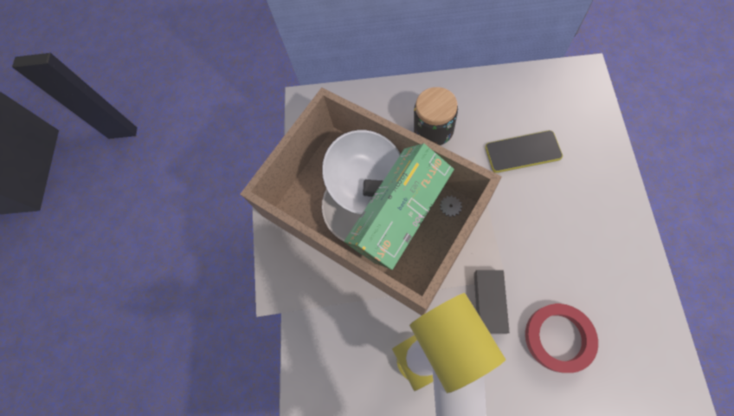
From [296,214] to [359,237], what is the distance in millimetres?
220

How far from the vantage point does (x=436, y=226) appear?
811mm

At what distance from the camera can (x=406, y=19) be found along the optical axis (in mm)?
982

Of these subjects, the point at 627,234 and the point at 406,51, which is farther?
the point at 406,51

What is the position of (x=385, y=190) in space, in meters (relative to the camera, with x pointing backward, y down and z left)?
(-0.710, -0.030, -0.032)

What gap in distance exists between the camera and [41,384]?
171.6 cm

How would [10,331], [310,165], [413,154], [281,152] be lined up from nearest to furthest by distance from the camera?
1. [413,154]
2. [281,152]
3. [310,165]
4. [10,331]

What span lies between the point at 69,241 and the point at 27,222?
265 mm

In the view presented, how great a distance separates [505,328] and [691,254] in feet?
4.633

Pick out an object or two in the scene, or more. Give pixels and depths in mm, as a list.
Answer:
- phone (523, 151): 843 mm
- gear (450, 210): 811 mm
- box (399, 205): 683 mm

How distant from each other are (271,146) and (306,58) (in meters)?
0.973

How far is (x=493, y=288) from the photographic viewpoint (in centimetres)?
73.3

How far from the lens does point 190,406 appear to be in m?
1.632

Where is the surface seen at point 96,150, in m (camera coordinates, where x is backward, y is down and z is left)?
(-2.094, -0.290, 1.363)

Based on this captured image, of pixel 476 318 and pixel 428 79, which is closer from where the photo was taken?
pixel 476 318

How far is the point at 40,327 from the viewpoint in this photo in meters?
1.802

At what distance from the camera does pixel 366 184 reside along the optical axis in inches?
30.18

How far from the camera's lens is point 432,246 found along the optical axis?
798 mm
